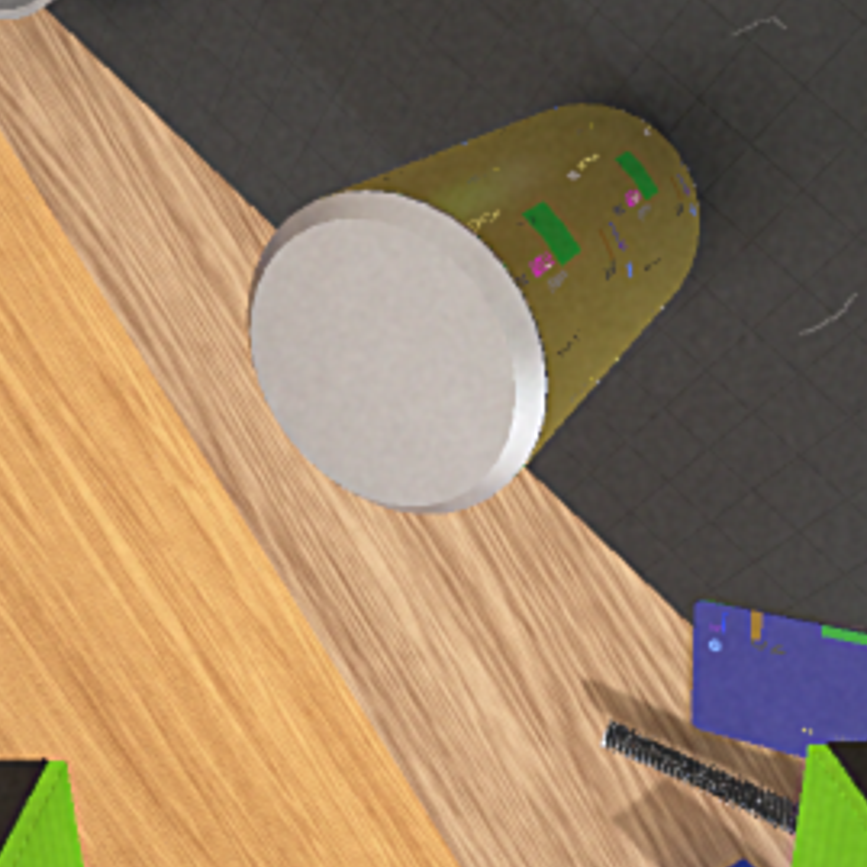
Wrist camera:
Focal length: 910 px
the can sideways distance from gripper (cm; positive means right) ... +0.9
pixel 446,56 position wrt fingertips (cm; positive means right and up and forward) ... +1.3, +8.2, +21.5
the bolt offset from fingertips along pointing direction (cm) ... 18.8
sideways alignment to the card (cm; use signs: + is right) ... +13.9
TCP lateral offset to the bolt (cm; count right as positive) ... +10.5
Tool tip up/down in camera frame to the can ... up
